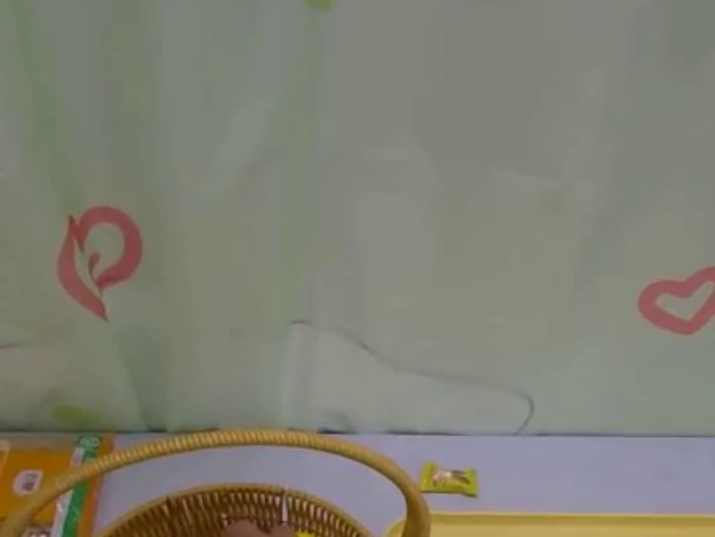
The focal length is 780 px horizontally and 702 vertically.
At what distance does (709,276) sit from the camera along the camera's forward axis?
0.68 m

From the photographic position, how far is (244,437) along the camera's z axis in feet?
1.30

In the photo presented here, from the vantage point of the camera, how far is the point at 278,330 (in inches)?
27.64

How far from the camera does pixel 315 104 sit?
0.60m

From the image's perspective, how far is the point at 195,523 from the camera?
2.042 ft

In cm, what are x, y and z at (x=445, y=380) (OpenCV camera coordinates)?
(8.5, 12.0, 74.4)

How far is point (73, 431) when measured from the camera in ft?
2.42

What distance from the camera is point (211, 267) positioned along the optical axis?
66.2 centimetres

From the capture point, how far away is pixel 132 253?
2.216 ft

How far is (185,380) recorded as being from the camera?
0.72 m
